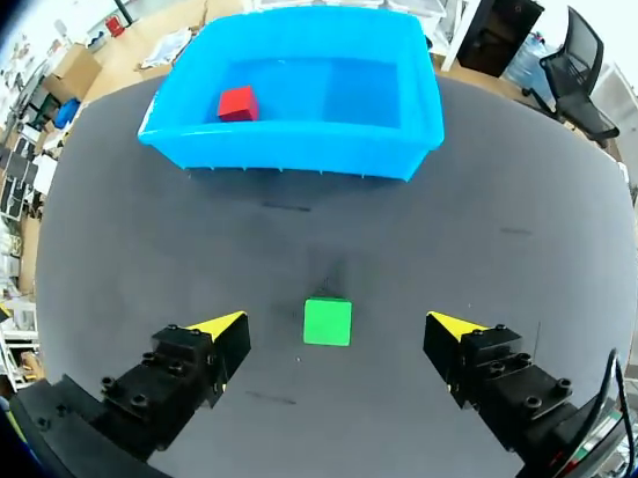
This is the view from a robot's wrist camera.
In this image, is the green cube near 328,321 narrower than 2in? yep
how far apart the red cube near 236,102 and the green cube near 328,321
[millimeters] 191
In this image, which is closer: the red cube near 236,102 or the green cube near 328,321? green cube
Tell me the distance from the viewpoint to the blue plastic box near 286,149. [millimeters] 160
